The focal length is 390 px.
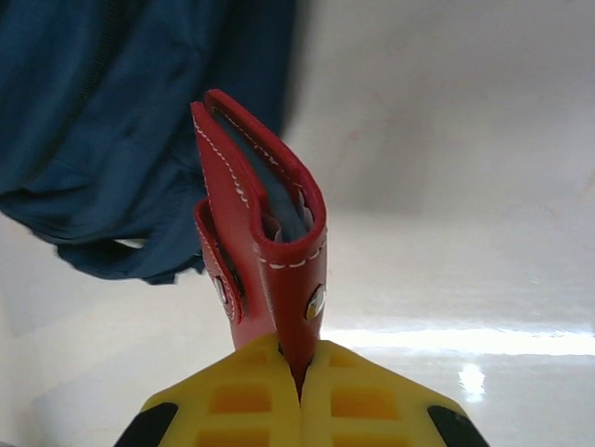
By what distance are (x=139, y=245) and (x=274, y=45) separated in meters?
0.141

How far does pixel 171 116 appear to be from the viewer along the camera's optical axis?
170mm

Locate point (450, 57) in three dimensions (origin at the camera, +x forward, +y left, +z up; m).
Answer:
(0.170, -0.067, 0.073)

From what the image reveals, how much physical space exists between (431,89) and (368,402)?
148 millimetres

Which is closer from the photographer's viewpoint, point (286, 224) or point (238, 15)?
point (286, 224)

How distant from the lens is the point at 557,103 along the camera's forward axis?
155 mm

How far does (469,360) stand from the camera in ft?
0.636

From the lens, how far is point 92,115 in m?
0.177

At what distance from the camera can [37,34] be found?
15.3 centimetres

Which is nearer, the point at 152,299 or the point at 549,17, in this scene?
the point at 549,17

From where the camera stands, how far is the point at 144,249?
0.229 meters

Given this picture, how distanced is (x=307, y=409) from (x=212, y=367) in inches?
0.90

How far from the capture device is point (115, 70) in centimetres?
16.5

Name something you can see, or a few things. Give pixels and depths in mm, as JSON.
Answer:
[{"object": "wallet", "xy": [269, 250], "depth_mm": 62}, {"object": "bag", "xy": [129, 111], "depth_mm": 172}]

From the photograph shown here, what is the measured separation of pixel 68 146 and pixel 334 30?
0.143 m

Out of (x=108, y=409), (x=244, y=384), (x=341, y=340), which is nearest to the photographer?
(x=244, y=384)

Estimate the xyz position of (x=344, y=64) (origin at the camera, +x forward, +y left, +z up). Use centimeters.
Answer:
(19.3, -2.4, 7.9)

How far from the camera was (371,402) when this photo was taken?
72 mm
